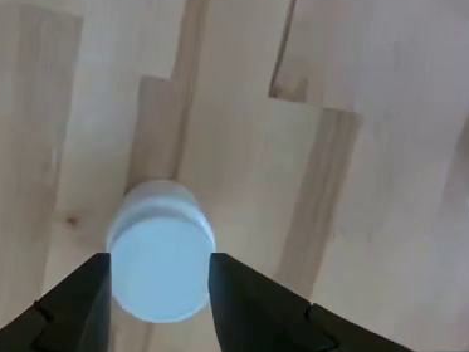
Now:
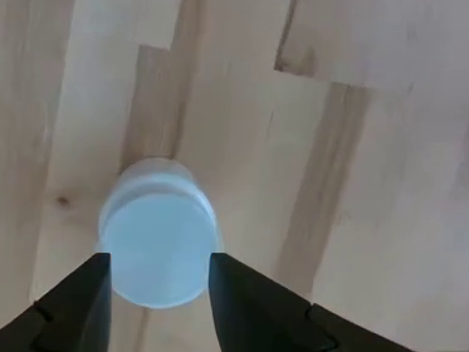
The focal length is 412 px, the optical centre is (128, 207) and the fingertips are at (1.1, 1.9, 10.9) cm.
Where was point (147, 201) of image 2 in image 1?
[152, 224]
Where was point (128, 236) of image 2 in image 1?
[134, 258]
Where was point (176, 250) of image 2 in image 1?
[178, 268]
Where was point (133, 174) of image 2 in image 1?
[139, 195]
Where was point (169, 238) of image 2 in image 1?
[171, 258]
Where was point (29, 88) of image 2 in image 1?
[39, 115]
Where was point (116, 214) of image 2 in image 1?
[122, 235]
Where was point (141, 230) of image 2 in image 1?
[146, 252]
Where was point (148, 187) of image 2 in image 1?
[153, 210]
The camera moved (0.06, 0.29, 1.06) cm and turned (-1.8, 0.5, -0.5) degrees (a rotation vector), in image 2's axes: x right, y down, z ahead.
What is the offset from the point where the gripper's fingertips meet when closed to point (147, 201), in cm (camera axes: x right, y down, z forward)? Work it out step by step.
Match in image 1: (152, 224)
Lens distortion: small
Corrected for the turn = (152, 224) rotated by (1.8, -0.5, 0.5) degrees = (148, 211)
Disparity in y = 211 - 201 = 10 px
Pixels from centre = 211 - 207 = 4 px
Depth = (focal length * move down - pixels from centre * move ahead) / disparity = (412 * 0.29 - 4 * 1.06) / 10 = (119.48 - 4.24) / 10 = 115.24 / 10 = 11.5 cm
Right of the camera = (x - centre x) * depth / focal length = (147 - 128) * 11.5 / 412 = 0.5 cm
Down from the camera = (y - centre y) * depth / focal length = (201 - 207) * 11.5 / 412 = -0.2 cm
Offset = (right, down, depth) - fingertips = (0.5, -0.2, 11.5) - (1.1, 1.9, 10.9) = (-0.6, -2.1, 0.6) cm
Between the fingers? maybe
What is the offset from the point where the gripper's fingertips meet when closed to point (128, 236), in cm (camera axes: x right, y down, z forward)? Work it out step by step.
Match in image 1: (134, 258)
Lens distortion: small
Corrected for the turn = (134, 258) rotated by (1.8, -0.5, 0.5) degrees = (130, 245)
Disparity in y = 245 - 236 = 9 px, too small to triangulate
Depth by eye ~ 11.6 cm
Right of the camera = (x - centre x) * depth / focal length = (128 - 128) * 11.6 / 412 = 0.0 cm
Down from the camera = (y - centre y) * depth / focal length = (236 - 207) * 11.6 / 412 = 0.8 cm
Offset = (right, down, depth) - fingertips = (0.0, 0.8, 11.6) - (1.1, 1.9, 10.9) = (-1.1, -1.1, 0.7) cm
Between the fingers? maybe
